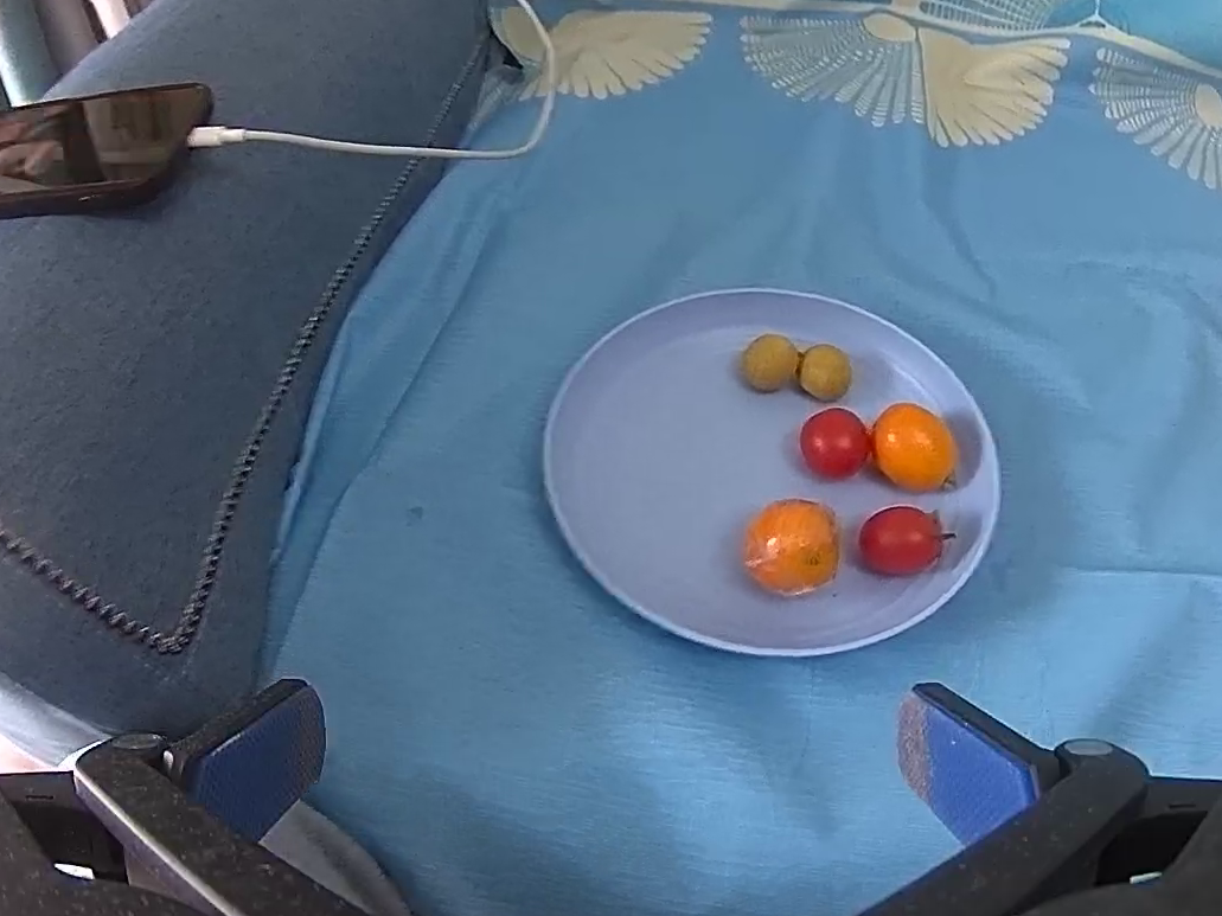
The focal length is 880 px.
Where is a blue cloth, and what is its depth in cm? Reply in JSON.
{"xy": [545, 762], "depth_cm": 32.2}
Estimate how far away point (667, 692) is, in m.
0.332
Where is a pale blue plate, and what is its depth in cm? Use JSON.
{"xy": [664, 452], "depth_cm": 39.6}
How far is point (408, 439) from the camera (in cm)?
41.6
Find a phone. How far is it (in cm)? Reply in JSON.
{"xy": [84, 152], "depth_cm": 30.6}
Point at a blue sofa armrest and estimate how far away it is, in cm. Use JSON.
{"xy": [32, 468], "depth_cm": 25.6}
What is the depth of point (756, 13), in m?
0.638
